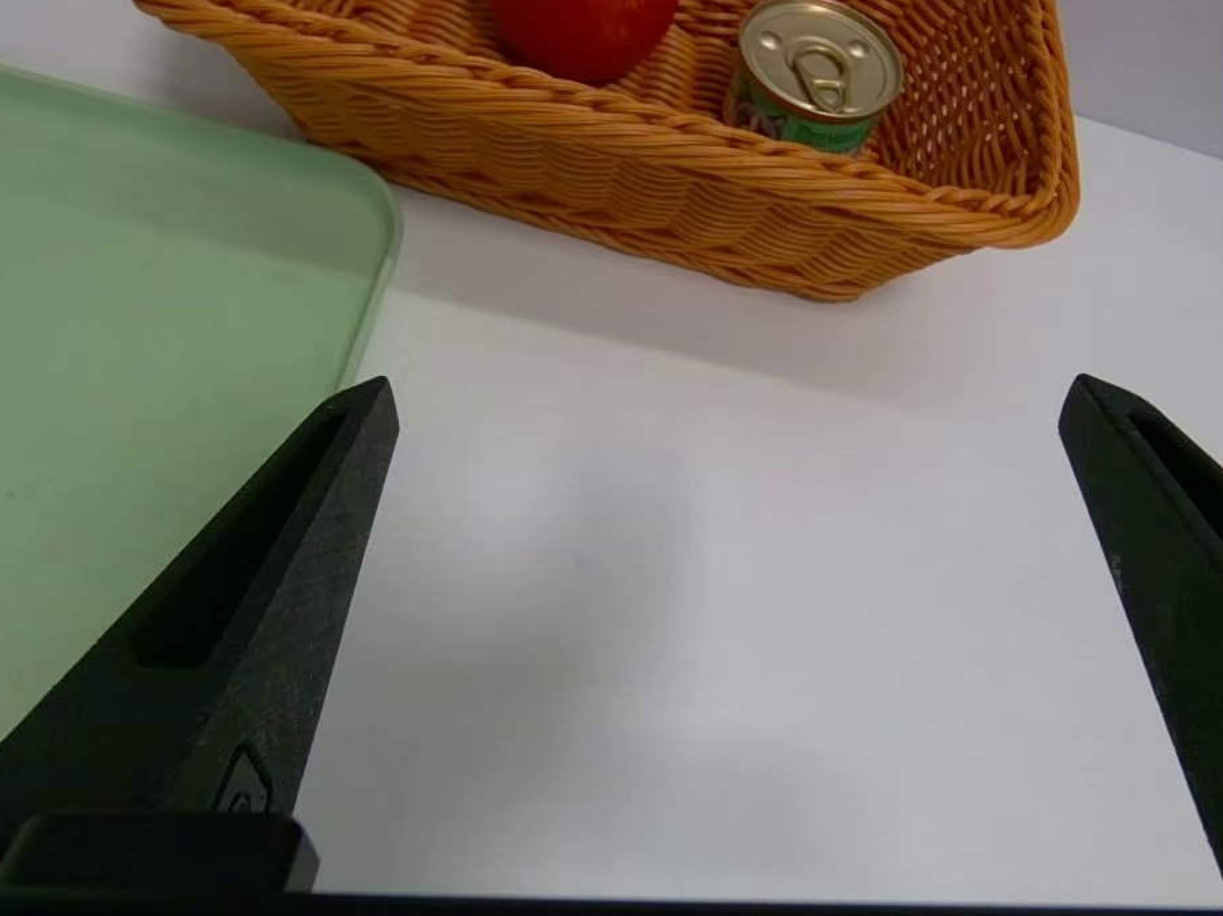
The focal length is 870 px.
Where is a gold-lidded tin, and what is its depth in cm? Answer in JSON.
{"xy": [819, 78], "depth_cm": 33.2}
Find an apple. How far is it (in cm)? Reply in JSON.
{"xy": [582, 7], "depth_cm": 30.8}
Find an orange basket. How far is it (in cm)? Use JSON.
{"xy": [606, 194], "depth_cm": 29.7}
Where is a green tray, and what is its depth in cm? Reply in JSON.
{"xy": [90, 264], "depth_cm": 27.8}
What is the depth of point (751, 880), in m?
0.238
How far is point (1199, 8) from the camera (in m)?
0.394
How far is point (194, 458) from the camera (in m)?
0.257
